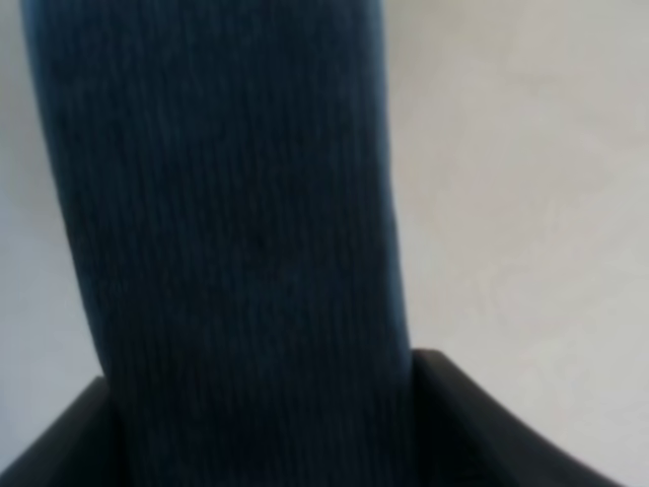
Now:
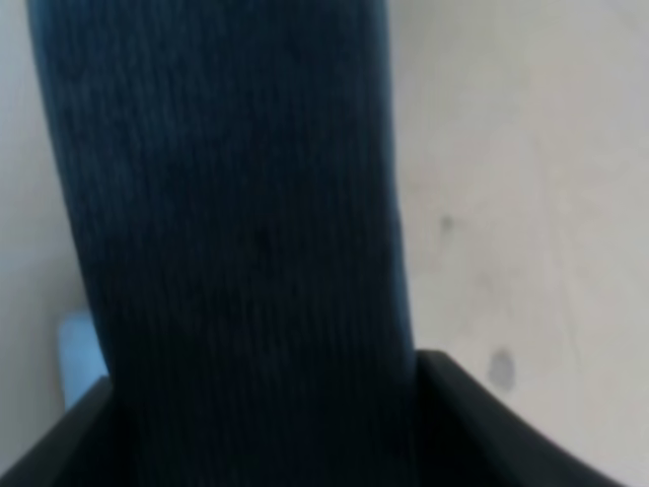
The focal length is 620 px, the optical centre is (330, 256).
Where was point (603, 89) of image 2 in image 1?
out of view
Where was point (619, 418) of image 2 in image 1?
[477, 214]
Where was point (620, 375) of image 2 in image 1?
[458, 157]
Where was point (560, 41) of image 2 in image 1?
out of view
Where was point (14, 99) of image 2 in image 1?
out of view
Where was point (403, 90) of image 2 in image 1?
out of view
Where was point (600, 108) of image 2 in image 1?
out of view
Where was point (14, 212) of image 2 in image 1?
out of view
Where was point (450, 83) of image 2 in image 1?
out of view
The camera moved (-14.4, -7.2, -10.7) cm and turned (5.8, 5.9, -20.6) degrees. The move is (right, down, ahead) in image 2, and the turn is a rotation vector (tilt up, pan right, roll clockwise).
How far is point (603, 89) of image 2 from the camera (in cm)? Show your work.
Match in image 1: out of view, so can't triangulate
Depth ≈ 38.2 cm
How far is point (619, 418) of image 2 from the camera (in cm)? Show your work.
Match in image 1: (477, 214)
Lens distortion: small
Without the rotation = (477, 214) rotated by (-5.8, -5.9, 20.6) degrees = (407, 318)
Shift in x = 407 - 619 = -212 px
Pixels from centre = 407 - 330 = 77 px
Depth = (focal length * move right - pixels from centre * move ahead) / shift = (620 * (-14.4) - 77 * (-10.7)) / (-212) = (-8928 - (-823.9)) / (-212) = -8104.1 / (-212) = 38.2 cm
